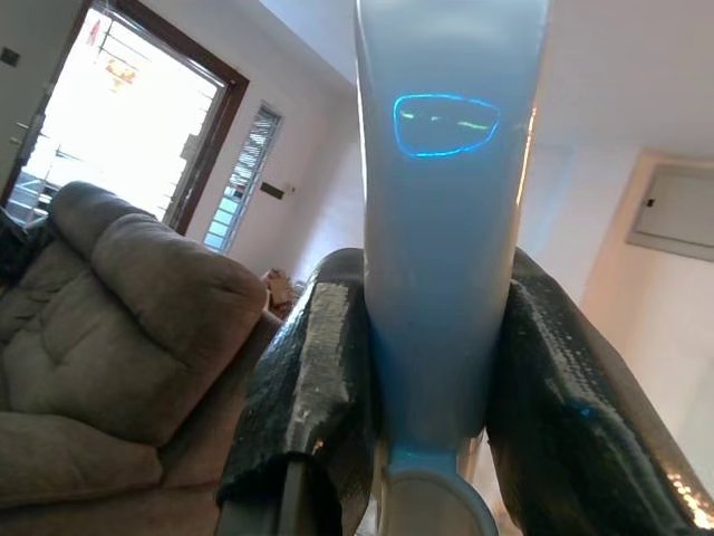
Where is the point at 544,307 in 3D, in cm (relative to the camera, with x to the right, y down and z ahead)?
(2.5, 0.6, 6.0)

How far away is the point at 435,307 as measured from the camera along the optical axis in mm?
63

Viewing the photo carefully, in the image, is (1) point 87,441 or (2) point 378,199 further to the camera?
(1) point 87,441

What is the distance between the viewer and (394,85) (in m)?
0.07

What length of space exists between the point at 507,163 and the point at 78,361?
3.671ft

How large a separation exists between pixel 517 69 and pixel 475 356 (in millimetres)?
40

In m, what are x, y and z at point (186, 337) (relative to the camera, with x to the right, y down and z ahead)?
(-0.342, 0.151, 0.905)

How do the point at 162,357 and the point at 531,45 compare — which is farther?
the point at 162,357

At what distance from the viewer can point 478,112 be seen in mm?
63

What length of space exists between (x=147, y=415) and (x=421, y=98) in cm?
96.5

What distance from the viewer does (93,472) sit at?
82.1cm

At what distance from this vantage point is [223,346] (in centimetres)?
92.4

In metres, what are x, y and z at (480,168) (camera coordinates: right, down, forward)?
(0.017, -0.013, 0.061)

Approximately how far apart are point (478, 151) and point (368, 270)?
0.074 ft

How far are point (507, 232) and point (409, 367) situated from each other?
2.4 centimetres

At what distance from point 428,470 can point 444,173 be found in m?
0.04

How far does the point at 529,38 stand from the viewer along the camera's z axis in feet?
0.20

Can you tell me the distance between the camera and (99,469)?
82.5cm

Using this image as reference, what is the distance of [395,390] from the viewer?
68 millimetres

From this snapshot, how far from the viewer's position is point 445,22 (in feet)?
0.21
